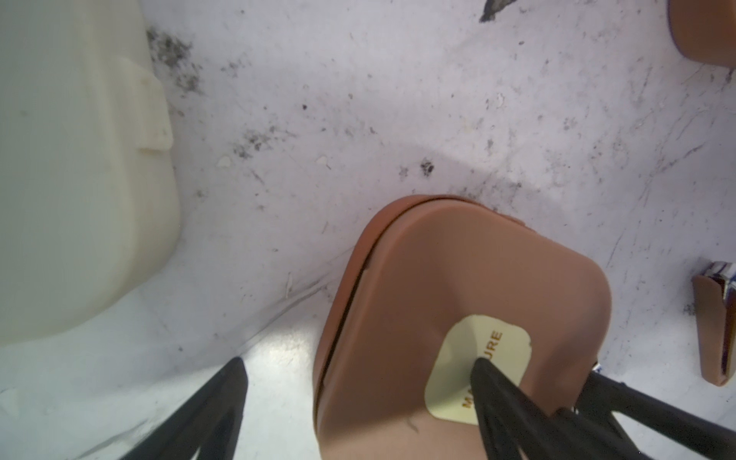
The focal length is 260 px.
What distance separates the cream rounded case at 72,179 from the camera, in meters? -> roughly 0.061 meters
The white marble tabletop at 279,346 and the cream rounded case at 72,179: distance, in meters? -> roughly 0.081 meters
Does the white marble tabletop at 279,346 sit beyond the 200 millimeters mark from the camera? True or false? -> false
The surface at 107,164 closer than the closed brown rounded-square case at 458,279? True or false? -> true
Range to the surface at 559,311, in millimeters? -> roughly 101 millimeters
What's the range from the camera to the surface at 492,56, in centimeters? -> roughly 10.7 centimeters
